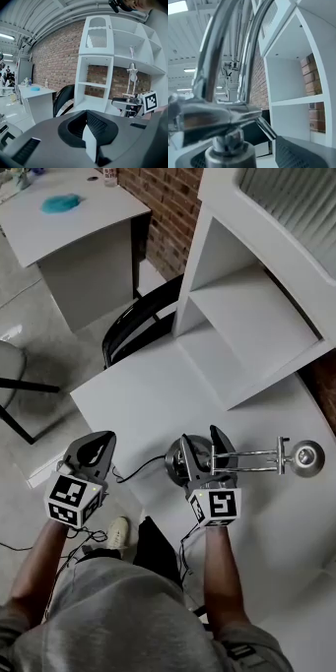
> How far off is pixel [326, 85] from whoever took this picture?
0.5 feet
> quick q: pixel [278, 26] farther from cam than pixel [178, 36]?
nope
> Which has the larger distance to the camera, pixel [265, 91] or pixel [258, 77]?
pixel [258, 77]
